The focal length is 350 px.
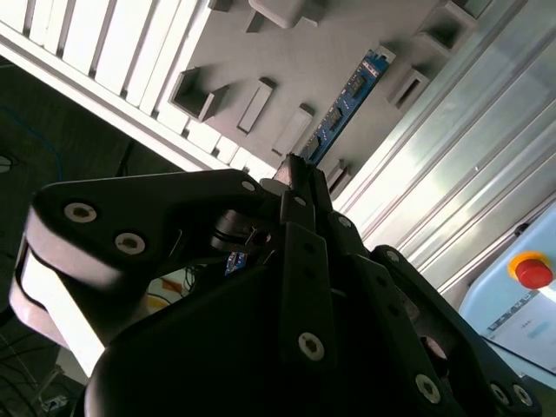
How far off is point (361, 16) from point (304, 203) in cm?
24.9

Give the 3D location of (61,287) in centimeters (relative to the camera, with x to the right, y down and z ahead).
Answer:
(-4.5, 1.7, 7.2)

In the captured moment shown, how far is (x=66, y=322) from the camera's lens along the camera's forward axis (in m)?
0.074

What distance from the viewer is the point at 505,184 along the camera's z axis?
349 millimetres

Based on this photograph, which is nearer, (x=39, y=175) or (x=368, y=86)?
(x=368, y=86)

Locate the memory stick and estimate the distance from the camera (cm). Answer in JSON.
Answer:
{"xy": [343, 108], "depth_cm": 16.1}

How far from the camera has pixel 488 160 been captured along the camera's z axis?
1.120 ft

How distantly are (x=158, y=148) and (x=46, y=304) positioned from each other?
0.343 m

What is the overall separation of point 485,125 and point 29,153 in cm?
169.5

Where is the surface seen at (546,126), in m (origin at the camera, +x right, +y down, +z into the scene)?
(0.252, -0.074, 0.317)

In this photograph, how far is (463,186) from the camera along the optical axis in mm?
357

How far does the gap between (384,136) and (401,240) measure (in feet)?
0.417

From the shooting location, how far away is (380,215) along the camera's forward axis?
0.389 m

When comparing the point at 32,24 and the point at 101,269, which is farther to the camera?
the point at 32,24

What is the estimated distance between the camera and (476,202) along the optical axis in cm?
36.3

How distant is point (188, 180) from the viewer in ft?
0.338

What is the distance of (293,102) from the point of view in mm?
343

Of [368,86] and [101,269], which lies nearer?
[101,269]
